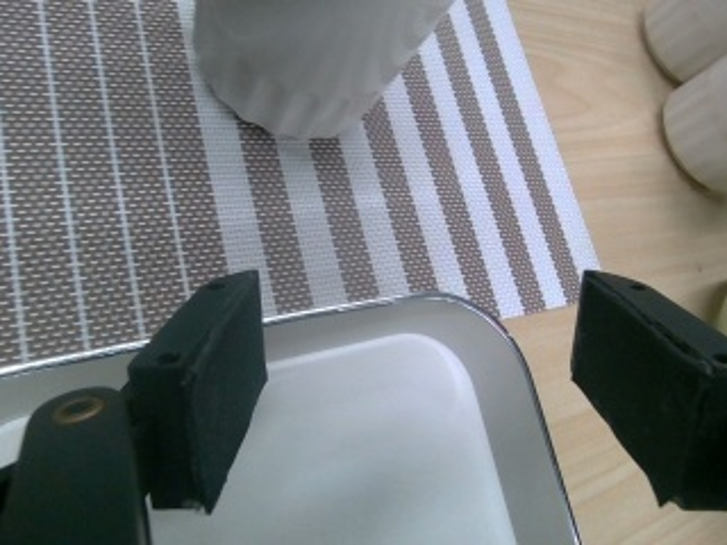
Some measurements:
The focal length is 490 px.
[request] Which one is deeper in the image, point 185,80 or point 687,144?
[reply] Point 687,144 is more distant.
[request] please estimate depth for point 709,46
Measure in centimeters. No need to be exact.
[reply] It's 25 cm away.
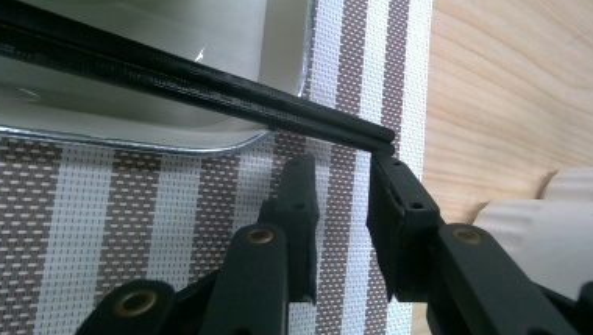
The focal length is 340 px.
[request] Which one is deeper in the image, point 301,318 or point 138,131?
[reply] Point 301,318 is more distant.
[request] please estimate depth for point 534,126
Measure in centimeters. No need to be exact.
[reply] It's 20 cm away.
